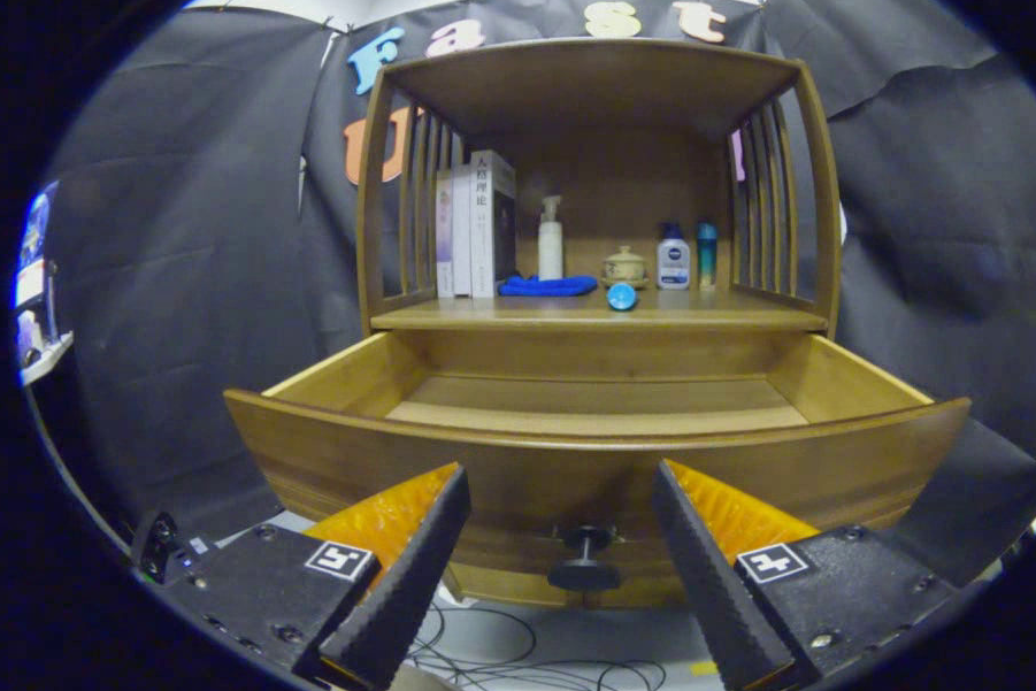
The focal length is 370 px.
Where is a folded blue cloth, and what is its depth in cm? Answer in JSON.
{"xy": [546, 285], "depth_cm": 56.5}
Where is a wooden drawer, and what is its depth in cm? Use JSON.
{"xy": [560, 468], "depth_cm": 14.8}
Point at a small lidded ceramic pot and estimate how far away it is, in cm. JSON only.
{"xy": [624, 266], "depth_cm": 62.0}
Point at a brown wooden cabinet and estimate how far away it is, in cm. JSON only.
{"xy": [589, 319], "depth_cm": 37.4}
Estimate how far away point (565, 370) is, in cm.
48.2
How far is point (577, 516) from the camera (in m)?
0.153
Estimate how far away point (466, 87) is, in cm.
41.9
